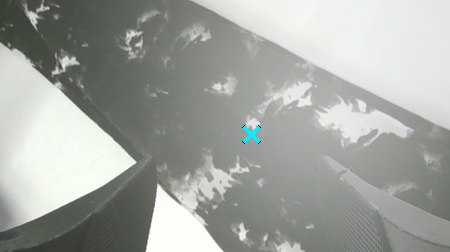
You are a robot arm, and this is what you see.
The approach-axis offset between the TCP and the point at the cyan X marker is 0.120m.
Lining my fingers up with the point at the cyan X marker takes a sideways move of 0.013m to the right.
